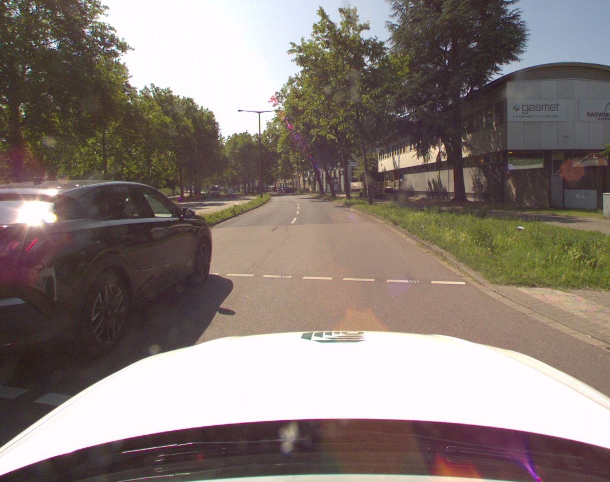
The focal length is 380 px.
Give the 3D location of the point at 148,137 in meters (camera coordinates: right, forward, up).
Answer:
(-14.59, 35.96, 9.55)

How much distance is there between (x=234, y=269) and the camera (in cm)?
735

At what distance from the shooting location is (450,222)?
1194 centimetres

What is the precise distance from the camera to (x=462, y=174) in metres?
27.8

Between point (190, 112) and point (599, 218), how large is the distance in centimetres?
6397

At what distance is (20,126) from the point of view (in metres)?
25.8

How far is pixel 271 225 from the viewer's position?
15648 mm

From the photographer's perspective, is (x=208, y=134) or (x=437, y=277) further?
(x=208, y=134)

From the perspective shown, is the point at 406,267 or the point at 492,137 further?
the point at 492,137

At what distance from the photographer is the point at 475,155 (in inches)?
1192

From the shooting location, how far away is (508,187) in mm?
26256

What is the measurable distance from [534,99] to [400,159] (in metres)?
27.6

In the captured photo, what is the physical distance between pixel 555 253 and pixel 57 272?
7.26m

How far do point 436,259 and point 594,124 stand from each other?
25439mm

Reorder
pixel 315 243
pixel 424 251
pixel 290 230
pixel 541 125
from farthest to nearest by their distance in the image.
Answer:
pixel 541 125, pixel 290 230, pixel 315 243, pixel 424 251

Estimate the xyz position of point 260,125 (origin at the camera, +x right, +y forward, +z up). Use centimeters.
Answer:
(-555, 4714, 1428)

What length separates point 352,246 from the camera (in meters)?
9.52

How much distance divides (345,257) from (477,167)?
87.7ft

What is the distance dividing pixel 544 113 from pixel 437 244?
2229cm

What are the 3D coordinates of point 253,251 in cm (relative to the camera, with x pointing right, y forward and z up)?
(-120, 935, -22)

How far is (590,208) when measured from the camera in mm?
20390

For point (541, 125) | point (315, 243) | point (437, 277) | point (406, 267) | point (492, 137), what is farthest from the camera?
point (492, 137)

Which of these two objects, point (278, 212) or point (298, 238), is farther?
point (278, 212)
